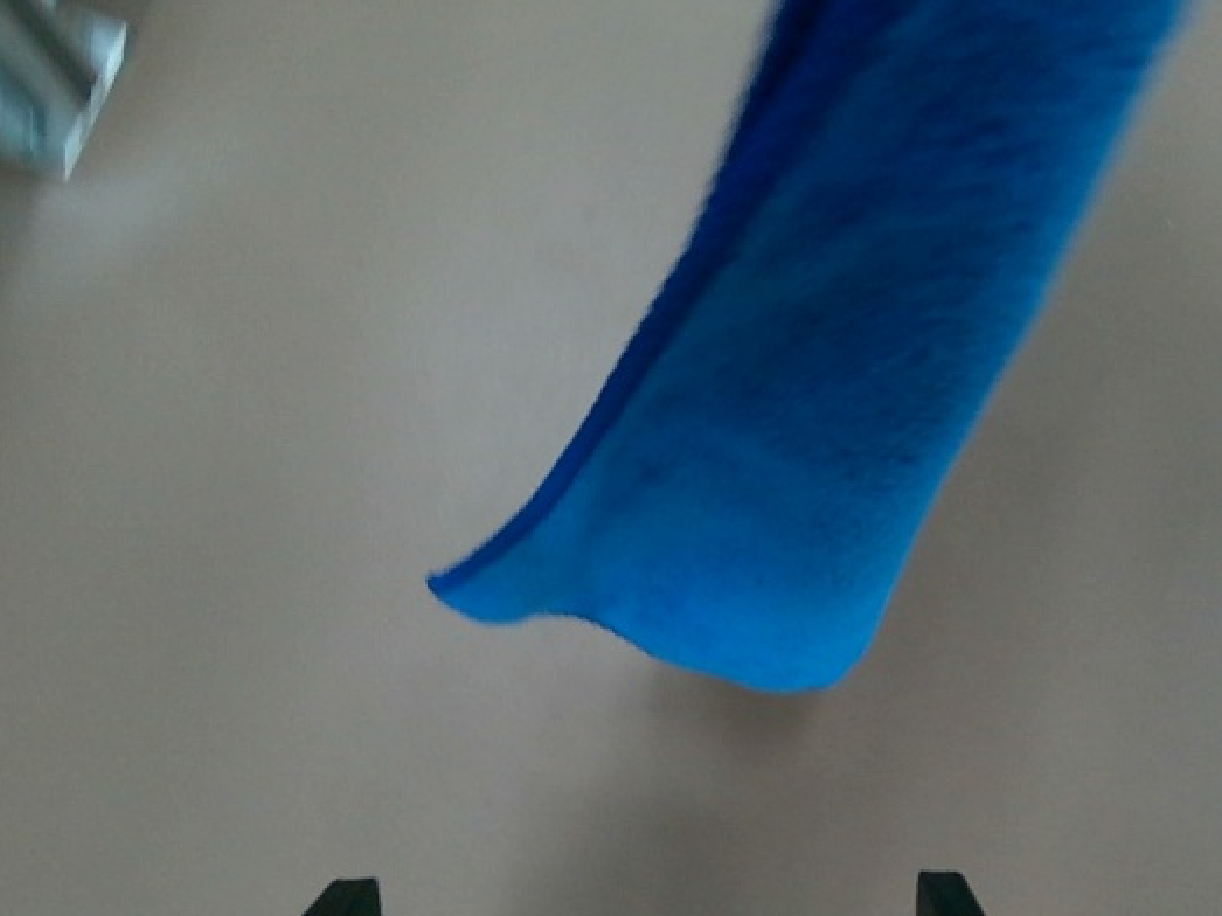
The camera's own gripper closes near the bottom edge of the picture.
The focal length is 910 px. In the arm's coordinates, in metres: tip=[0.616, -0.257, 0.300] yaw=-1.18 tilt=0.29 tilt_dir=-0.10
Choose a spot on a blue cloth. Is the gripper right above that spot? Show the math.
Blue cloth: at (727, 517)
Going straight down, the gripper lands at: (610, 777)
Gap right in the picture: about 0.023 m
Gap up in the picture: about 0.080 m
Picture right, in the arm's axes = (cos(yaw), sin(yaw)) = (cos(-1.18), sin(-1.18)) = (0.381, -0.925)
Picture up, in the arm's axes = (-sin(yaw), cos(yaw)) = (0.925, 0.381)
Move = gap right * picture right + gap up * picture up = 0.023 * (0.381, -0.925) + 0.080 * (0.925, 0.381) = (0.083, 0.009) m
Goal = tip + move = (0.616, -0.257) + (0.083, 0.009) = (0.699, -0.248) m
Length of the move = sqrt(0.083^2 + 0.009^2) = 0.083 m
Lined up (within 0.02 m)? 0.083 >= 0.02, so no
